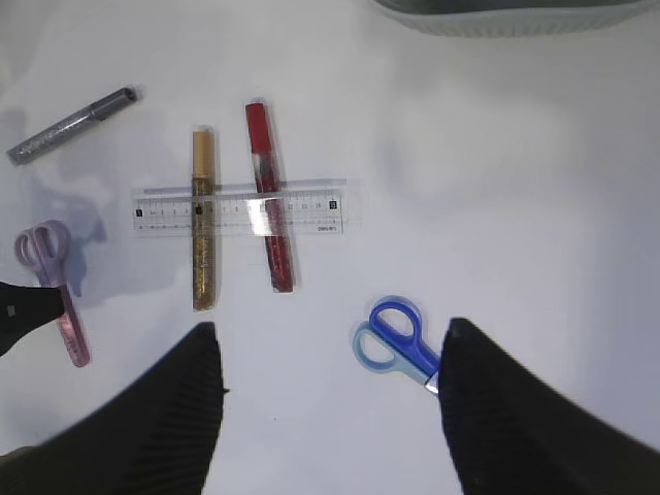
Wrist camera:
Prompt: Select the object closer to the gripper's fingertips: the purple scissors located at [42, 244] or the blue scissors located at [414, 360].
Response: The blue scissors.

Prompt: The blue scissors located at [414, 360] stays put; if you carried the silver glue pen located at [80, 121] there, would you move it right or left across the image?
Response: Right.

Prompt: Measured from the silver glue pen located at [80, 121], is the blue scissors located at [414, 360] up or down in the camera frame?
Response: Down.

